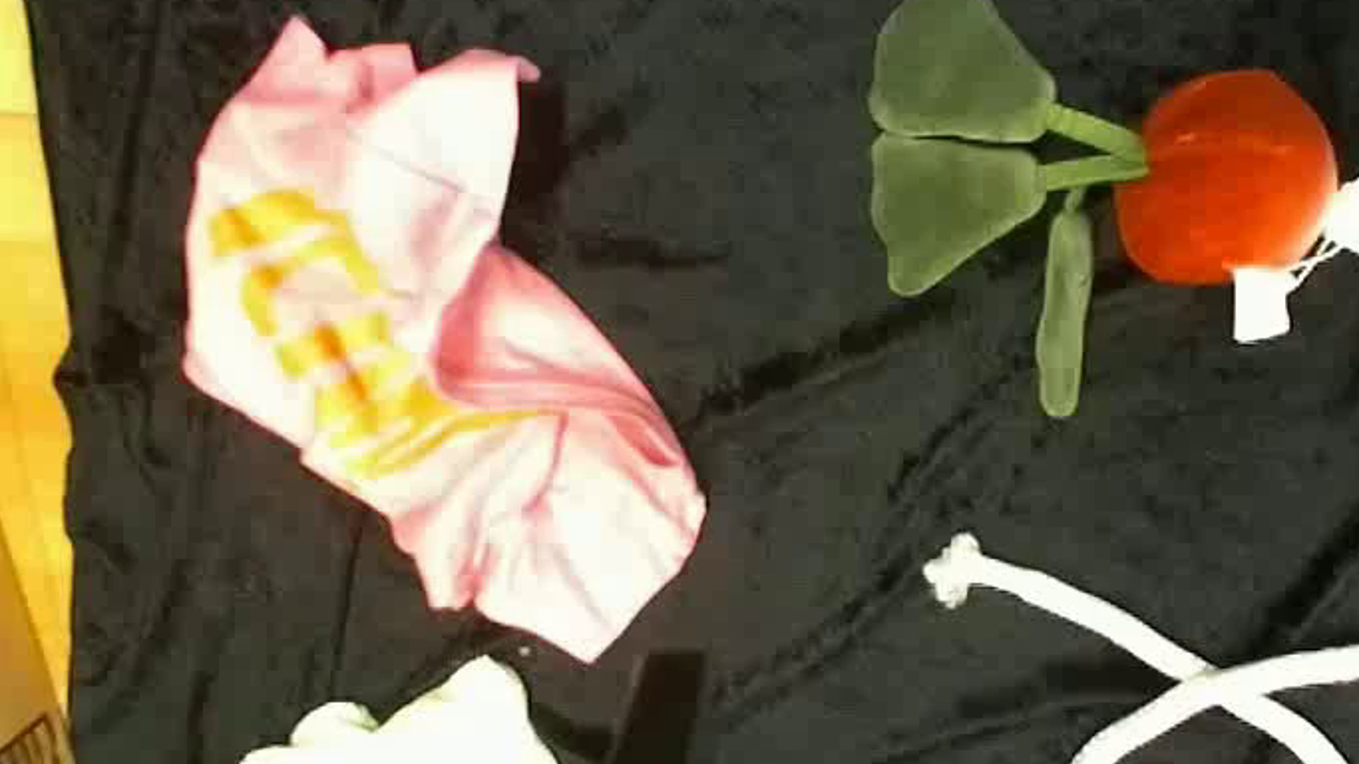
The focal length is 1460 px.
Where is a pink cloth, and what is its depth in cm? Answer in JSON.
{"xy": [387, 339], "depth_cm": 62.9}
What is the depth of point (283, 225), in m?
0.62
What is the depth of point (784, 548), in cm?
67.1
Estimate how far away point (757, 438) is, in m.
0.65
